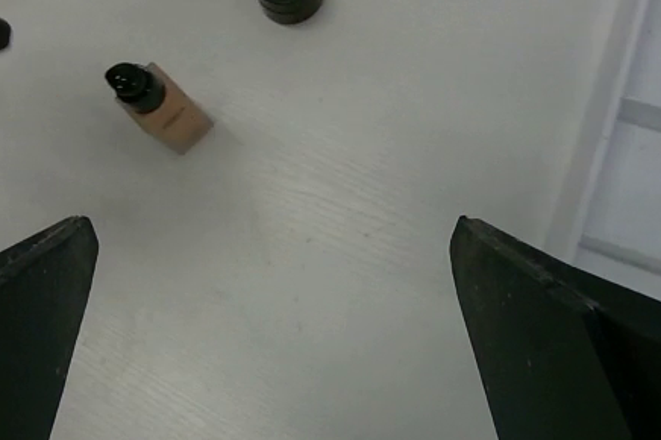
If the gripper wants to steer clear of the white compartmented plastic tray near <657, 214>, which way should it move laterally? left
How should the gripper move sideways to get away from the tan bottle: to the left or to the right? right
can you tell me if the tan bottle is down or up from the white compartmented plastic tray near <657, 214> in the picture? up
